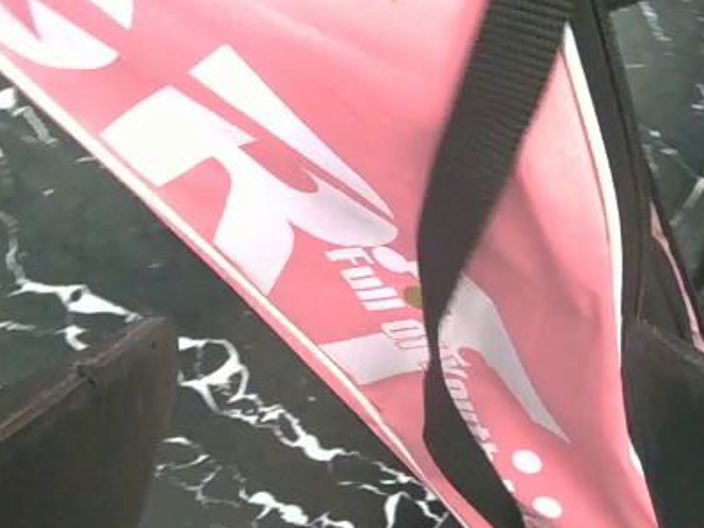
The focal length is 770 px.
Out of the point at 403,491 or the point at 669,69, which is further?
the point at 403,491

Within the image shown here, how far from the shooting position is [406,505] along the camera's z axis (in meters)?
0.37

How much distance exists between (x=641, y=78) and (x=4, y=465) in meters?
0.32

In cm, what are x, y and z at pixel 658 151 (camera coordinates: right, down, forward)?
(14.4, -5.3, 34.8)

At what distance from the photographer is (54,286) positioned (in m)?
0.32

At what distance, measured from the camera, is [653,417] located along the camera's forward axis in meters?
0.13

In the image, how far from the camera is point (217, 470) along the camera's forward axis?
0.35 m

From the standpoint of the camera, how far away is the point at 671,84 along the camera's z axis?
342mm

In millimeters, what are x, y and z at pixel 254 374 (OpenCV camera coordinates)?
(-42, 49, 345)

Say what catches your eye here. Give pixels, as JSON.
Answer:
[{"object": "cover", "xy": [256, 45]}]

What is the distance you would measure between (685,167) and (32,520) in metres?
0.33

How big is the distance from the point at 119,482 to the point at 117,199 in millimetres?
211

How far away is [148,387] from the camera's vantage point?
0.14 metres

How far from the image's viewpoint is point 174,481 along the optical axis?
0.35 metres

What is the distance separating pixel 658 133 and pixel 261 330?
7.97 inches

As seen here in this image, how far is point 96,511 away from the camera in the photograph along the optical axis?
0.386 feet
